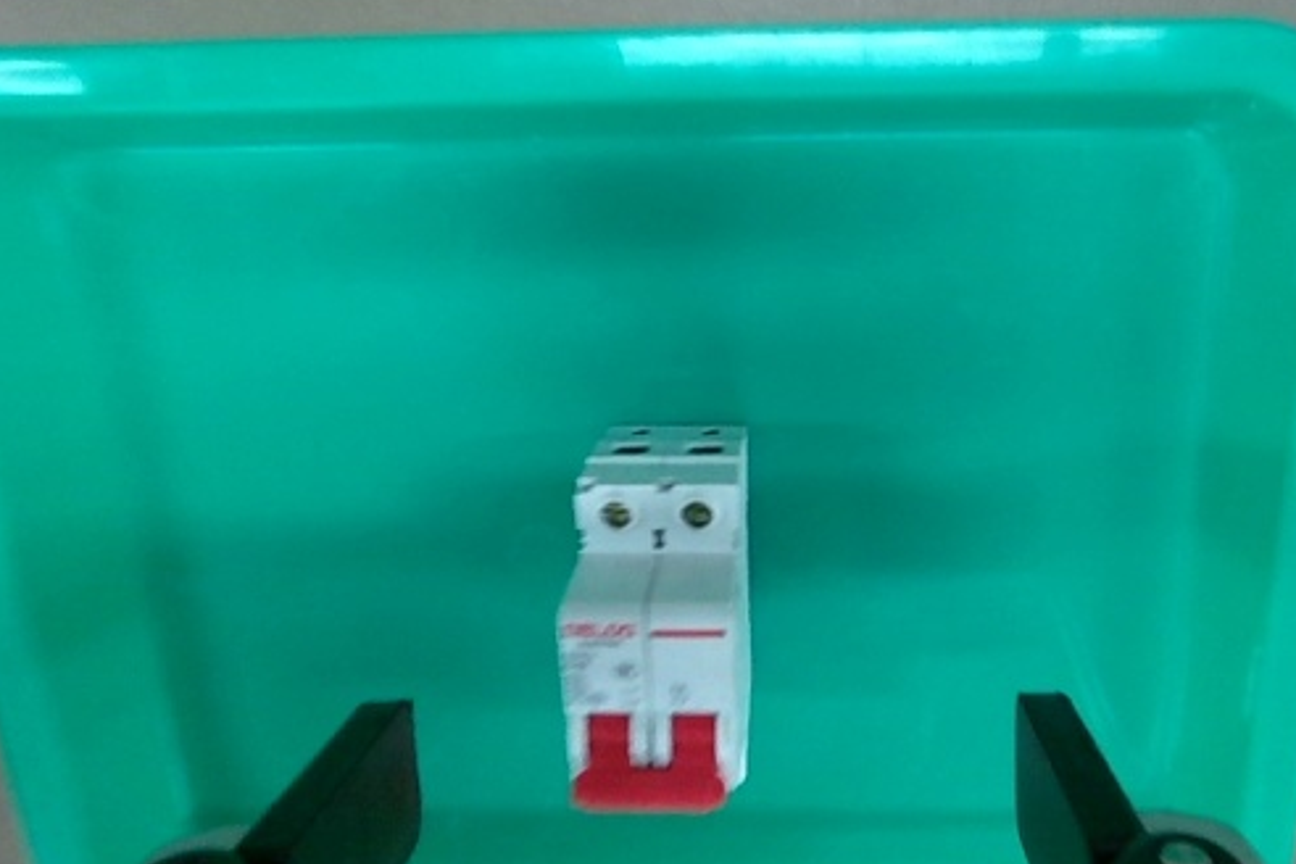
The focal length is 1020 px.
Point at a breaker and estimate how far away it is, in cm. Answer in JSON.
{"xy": [659, 617], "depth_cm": 20.6}
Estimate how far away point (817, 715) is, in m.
0.284
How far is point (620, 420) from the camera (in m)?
0.261
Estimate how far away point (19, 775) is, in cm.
26.1
